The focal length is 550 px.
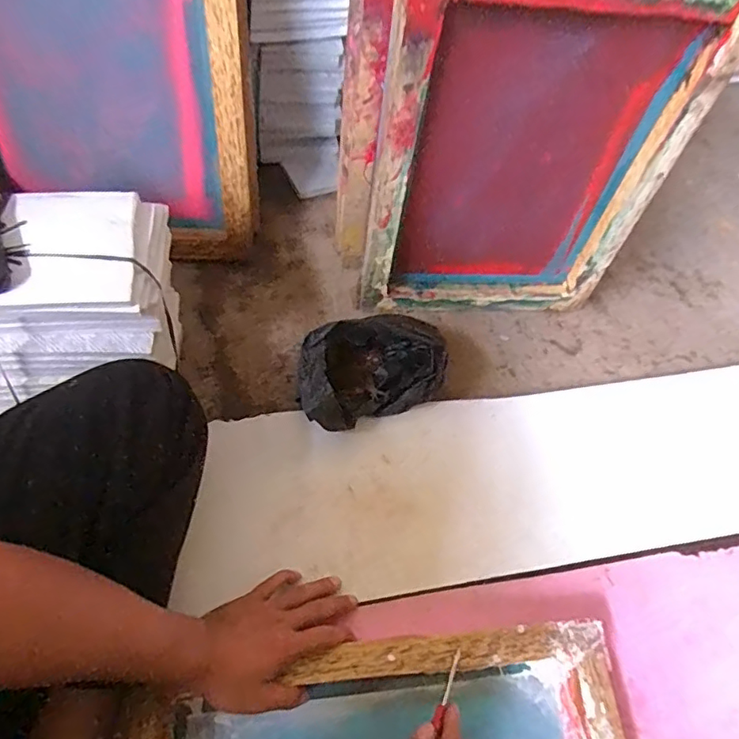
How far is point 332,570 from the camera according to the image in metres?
0.626

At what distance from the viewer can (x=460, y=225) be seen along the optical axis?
29.66 inches

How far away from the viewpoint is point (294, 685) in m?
0.532

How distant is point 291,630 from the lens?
0.541 metres

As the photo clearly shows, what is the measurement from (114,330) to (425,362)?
0.370m

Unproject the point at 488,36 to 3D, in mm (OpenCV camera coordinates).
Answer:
(115, -321, 529)

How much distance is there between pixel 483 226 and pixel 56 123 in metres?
0.581

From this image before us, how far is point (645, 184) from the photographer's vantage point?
678mm

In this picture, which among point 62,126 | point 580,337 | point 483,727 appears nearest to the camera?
point 483,727

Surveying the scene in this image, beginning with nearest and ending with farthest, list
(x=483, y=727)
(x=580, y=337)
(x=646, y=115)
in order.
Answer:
(x=483, y=727)
(x=646, y=115)
(x=580, y=337)

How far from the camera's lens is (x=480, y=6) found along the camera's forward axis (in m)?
0.496

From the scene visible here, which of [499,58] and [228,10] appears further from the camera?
[228,10]

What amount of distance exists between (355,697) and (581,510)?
350mm

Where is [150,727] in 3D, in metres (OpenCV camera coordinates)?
(-0.199, 0.325, 0.499)

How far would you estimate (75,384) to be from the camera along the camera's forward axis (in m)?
0.547

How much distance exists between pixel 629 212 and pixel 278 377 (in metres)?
0.512

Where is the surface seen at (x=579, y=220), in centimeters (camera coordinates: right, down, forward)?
(28.5, -20.2, 74.5)

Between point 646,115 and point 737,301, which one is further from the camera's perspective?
point 737,301

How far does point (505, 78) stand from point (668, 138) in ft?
0.674

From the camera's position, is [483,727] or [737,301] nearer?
[483,727]

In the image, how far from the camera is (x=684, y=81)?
1.918 feet

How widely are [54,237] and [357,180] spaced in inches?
14.97

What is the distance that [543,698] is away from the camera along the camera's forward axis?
0.581 meters
